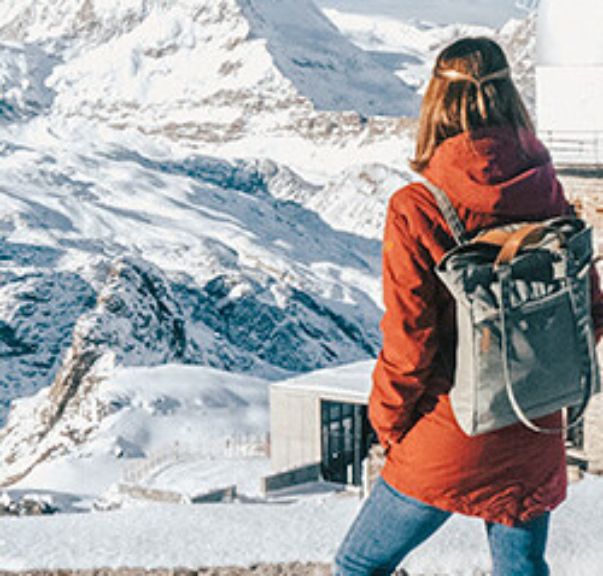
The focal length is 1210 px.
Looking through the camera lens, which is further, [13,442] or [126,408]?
[13,442]

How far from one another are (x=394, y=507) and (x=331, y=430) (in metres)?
26.0

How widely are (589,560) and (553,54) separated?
27.8m

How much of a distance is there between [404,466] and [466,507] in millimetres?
235

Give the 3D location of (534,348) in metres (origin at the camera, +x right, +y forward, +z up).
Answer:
(0.72, 3.86, -0.18)

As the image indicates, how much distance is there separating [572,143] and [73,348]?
5236 centimetres

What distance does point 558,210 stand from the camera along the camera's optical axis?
4002mm

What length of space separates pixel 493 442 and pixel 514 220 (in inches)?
28.0

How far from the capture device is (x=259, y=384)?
51.9 m

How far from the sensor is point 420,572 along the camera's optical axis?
15.9ft

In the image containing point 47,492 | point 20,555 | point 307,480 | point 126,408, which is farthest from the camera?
point 126,408

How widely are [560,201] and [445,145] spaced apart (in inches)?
17.3

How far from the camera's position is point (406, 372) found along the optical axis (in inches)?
150

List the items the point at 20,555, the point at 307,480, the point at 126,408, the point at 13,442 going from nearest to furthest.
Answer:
the point at 20,555 < the point at 307,480 < the point at 126,408 < the point at 13,442

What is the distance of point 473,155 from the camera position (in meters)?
3.91

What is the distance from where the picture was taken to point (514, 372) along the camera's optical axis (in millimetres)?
3819

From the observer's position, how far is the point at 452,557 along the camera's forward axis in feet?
16.0

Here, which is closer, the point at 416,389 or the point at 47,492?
the point at 416,389

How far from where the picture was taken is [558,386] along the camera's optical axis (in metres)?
3.91

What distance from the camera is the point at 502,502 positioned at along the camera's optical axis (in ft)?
13.1

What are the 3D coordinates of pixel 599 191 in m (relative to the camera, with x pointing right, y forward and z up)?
(7.16, 29.91, 2.35)

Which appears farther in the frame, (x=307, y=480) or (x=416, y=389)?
(x=307, y=480)

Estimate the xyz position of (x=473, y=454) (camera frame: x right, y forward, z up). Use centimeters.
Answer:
(54, 394, -53)
